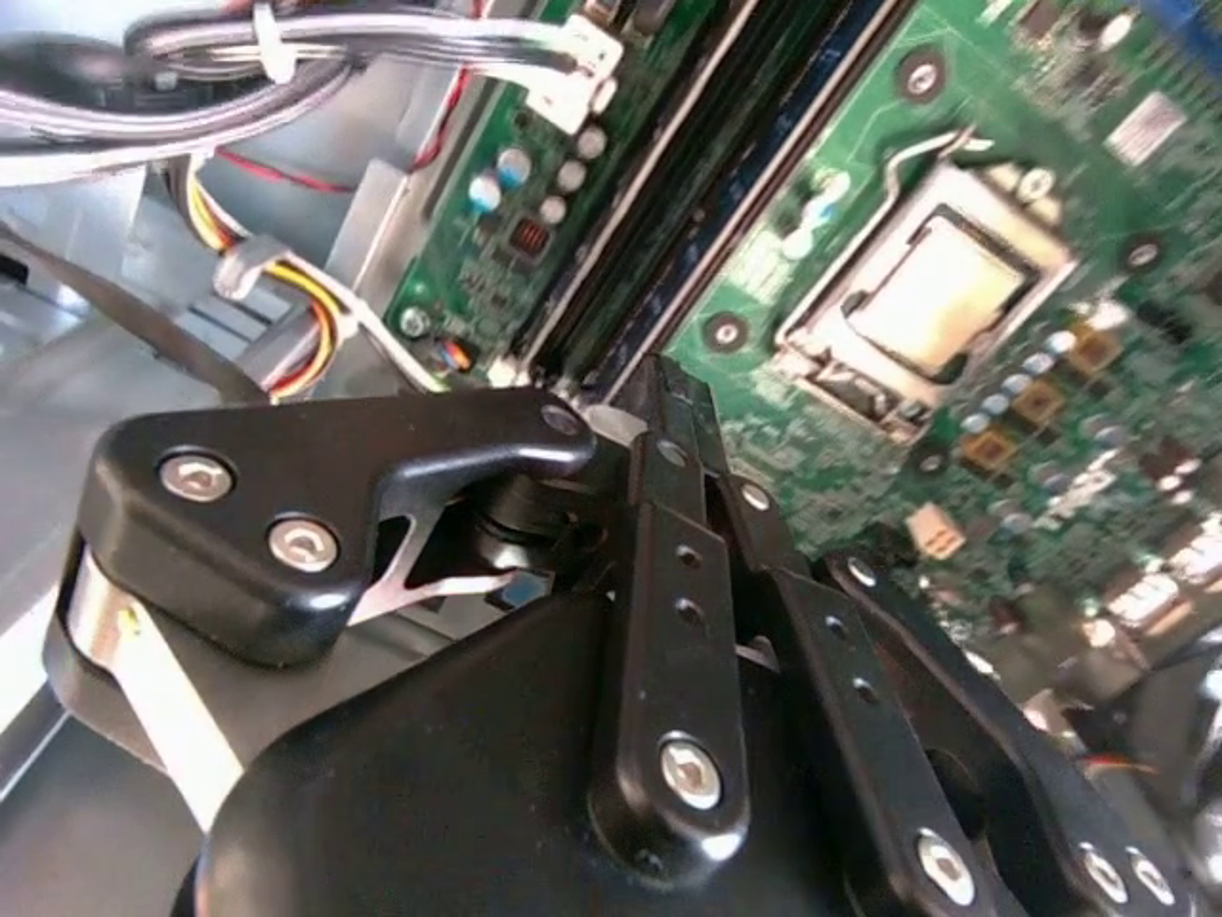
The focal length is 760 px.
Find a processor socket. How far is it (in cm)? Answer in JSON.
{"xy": [936, 287], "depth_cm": 19.3}
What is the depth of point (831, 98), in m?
0.171
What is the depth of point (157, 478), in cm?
7.2
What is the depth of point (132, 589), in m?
0.072
